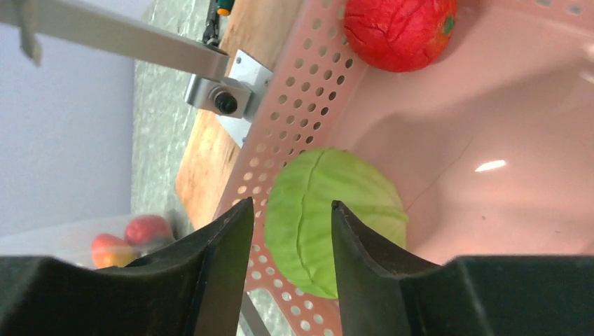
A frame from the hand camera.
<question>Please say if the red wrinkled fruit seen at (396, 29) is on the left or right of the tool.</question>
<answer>right</answer>
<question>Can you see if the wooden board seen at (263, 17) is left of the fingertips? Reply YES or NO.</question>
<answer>YES</answer>
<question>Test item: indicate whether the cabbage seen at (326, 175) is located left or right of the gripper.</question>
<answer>right</answer>
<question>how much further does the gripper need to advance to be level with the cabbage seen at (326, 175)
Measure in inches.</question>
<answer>1.2</answer>
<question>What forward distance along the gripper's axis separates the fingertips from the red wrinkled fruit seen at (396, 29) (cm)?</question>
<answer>9.8</answer>
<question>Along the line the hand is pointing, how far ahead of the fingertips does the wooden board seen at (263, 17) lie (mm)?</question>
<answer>284</answer>
